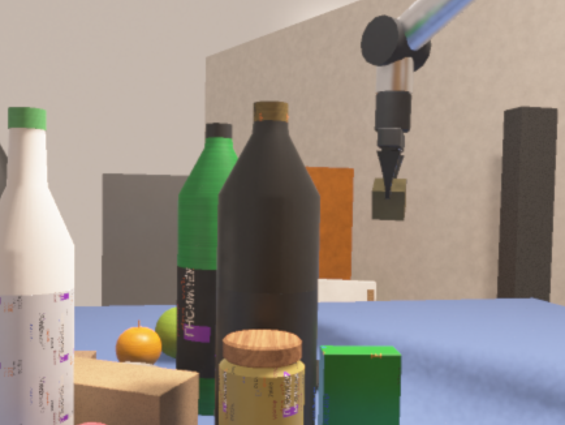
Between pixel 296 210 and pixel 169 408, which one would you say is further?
pixel 169 408

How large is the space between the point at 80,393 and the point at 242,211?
23.5cm

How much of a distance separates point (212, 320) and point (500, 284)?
2.235 m

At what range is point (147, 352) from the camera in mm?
764

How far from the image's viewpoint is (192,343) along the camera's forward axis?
0.626m

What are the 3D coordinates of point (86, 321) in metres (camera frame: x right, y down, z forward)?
(-0.360, 0.200, 1.081)

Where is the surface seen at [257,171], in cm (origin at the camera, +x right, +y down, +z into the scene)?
(-2.0, -3.3, 48.0)

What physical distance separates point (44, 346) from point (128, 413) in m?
0.101

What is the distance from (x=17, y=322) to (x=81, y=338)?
1.681 ft

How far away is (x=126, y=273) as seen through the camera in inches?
84.99

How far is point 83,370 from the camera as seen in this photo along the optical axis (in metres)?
0.577

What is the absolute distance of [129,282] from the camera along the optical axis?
2162mm

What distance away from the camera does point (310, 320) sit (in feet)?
1.609

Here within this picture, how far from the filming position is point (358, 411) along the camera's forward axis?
53.8 centimetres

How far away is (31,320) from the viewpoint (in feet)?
1.537
